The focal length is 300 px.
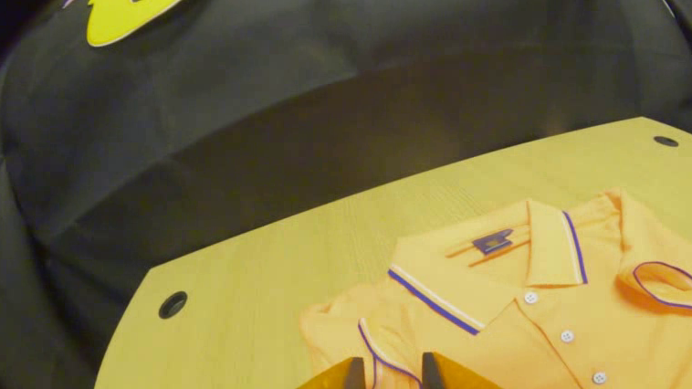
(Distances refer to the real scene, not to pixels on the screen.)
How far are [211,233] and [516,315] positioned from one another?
18.61 inches

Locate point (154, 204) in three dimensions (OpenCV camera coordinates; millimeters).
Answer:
(-343, 6, 441)

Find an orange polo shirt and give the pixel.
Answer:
(623,352)

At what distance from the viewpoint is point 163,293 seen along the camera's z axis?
1.211ft

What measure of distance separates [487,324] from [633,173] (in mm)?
325

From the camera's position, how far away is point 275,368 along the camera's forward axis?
19.3cm

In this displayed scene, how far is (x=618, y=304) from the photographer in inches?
4.55

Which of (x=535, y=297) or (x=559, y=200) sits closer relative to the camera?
(x=535, y=297)

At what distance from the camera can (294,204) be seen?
456 millimetres

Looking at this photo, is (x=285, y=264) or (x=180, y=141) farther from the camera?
(x=180, y=141)

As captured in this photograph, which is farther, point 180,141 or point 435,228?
point 180,141

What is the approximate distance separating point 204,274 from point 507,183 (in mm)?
437

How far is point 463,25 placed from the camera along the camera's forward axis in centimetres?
34.6

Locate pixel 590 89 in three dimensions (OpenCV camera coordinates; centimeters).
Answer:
(44.6, -25.3, 37.8)

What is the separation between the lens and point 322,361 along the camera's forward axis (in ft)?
0.573

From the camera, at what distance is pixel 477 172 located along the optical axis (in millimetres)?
376

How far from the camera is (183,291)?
352 millimetres

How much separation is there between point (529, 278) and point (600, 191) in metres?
0.193
